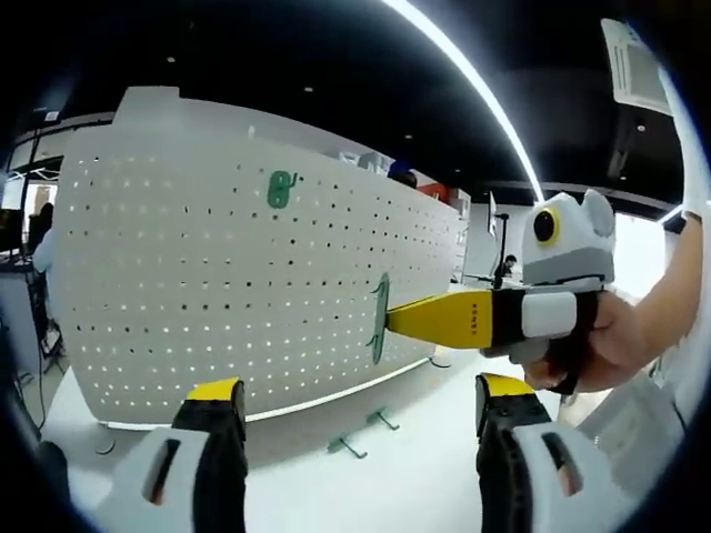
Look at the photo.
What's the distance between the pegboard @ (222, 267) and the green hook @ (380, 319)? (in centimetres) 19.7 centimeters
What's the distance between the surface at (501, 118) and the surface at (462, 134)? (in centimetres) 107.3 centimeters
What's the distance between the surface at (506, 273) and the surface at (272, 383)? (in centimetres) 415.0 centimeters
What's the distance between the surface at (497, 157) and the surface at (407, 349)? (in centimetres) 415.5 centimeters
